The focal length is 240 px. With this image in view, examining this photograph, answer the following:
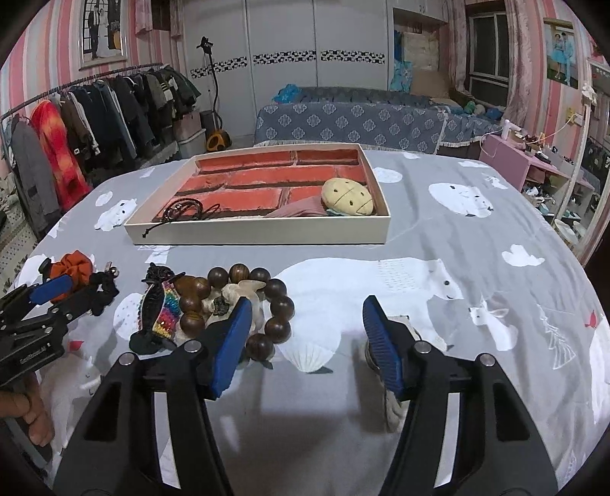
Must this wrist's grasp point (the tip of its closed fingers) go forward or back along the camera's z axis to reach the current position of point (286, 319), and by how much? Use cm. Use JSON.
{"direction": "forward", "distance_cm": 4.1}

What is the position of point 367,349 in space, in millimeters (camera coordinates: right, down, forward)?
(45, 76, 151)

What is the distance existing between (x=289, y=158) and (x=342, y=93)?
9.194 feet

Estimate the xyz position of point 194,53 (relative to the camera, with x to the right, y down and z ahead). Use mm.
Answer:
(-1612, -2767, 2328)

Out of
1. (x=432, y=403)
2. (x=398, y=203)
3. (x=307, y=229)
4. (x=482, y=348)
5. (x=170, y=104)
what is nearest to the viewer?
(x=432, y=403)

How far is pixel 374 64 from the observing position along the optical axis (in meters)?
2.48

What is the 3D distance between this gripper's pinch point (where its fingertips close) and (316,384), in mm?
59

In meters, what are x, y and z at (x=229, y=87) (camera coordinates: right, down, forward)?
(-1.092, -2.258, 2.754)

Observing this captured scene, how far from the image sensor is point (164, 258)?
24.3 centimetres

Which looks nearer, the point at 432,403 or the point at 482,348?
the point at 432,403

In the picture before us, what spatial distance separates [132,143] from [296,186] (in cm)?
178.8

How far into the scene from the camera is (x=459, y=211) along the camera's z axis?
0.27 m

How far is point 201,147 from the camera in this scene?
2.73m

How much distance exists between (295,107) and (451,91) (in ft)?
8.88

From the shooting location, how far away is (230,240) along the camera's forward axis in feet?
0.81

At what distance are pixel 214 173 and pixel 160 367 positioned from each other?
16.33 inches

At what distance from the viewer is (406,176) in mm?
350

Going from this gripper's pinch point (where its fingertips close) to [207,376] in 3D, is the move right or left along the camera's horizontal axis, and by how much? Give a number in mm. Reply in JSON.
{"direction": "left", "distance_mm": 32}

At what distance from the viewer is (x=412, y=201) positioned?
290mm

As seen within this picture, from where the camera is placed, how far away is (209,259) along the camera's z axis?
0.782ft

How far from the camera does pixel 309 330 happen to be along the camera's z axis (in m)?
0.17

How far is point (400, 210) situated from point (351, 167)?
5.70 inches

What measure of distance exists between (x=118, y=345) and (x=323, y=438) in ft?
0.63

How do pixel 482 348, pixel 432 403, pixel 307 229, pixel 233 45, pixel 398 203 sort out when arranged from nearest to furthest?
pixel 432 403
pixel 482 348
pixel 307 229
pixel 398 203
pixel 233 45

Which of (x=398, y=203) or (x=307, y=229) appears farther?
(x=398, y=203)

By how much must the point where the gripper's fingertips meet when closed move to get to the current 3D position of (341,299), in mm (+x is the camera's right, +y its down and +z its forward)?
(29, 10, 60)

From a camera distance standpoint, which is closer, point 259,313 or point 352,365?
point 352,365
